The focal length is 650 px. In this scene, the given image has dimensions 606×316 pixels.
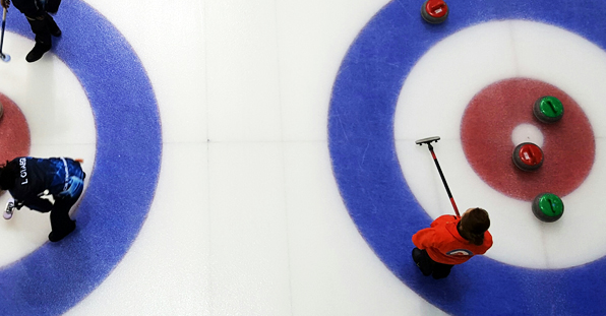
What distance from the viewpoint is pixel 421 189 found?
16.2 ft

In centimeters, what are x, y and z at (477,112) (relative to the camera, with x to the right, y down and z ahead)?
(127, -34, 515)

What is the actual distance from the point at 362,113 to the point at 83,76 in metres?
2.13

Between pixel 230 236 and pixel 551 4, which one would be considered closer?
pixel 230 236

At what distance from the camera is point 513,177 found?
198 inches

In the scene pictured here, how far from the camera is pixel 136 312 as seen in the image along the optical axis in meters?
4.42

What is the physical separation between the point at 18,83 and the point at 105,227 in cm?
132

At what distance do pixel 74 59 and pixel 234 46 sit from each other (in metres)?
1.25

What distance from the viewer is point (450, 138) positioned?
16.7 feet

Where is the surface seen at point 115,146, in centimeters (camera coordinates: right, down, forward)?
(-138, -8, 468)

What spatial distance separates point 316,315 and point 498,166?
1.72 m

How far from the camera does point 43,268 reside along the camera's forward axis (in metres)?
4.35

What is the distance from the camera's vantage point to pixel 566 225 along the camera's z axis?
5.04 metres

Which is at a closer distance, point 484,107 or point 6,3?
point 6,3

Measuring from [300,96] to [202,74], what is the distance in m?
0.77

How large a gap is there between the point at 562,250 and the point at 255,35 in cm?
272

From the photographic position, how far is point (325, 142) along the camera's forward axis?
4964mm

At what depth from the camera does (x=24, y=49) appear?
481cm

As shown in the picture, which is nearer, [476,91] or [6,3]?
[6,3]

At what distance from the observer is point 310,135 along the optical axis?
16.3 feet

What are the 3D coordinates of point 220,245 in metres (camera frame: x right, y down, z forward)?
(-0.60, 0.62, 4.65)
